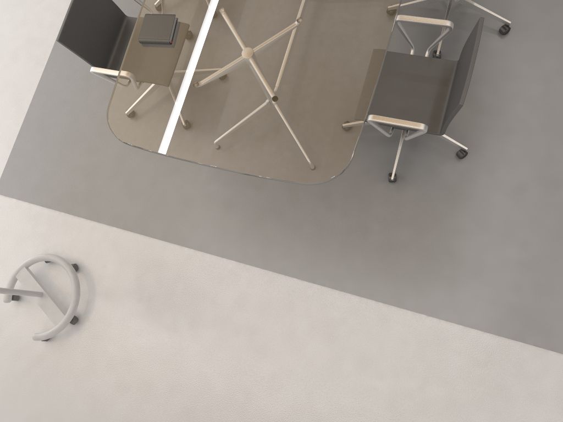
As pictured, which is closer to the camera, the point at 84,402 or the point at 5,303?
the point at 84,402

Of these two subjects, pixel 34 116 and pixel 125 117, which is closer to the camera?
pixel 125 117

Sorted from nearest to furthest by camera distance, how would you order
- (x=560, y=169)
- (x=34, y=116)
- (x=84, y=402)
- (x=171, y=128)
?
(x=171, y=128) < (x=560, y=169) < (x=84, y=402) < (x=34, y=116)

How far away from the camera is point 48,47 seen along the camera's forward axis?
3689 millimetres

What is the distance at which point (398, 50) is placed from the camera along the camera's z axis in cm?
304

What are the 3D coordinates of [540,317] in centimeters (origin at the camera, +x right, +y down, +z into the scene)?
(134, 55, 252)

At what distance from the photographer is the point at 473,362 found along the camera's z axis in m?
2.55

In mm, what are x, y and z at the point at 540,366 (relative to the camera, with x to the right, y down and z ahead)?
(1316, 788, 2475)

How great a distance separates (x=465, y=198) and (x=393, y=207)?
399 millimetres

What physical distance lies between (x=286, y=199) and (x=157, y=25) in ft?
3.97

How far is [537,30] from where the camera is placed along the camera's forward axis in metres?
2.87

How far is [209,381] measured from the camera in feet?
9.29

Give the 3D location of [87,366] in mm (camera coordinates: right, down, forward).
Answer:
(-1205, 963, 3024)

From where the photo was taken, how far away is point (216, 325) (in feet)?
9.52

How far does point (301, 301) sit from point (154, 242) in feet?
3.36

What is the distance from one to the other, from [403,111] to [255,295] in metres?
1.34

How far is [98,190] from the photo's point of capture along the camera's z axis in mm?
3293

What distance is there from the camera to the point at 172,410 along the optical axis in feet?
9.33

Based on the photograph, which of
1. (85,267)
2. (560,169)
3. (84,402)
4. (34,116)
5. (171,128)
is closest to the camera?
(171,128)

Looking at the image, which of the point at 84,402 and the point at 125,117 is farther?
the point at 84,402

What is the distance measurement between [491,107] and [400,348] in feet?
4.83

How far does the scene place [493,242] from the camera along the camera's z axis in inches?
105

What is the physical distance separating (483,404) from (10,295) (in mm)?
2895
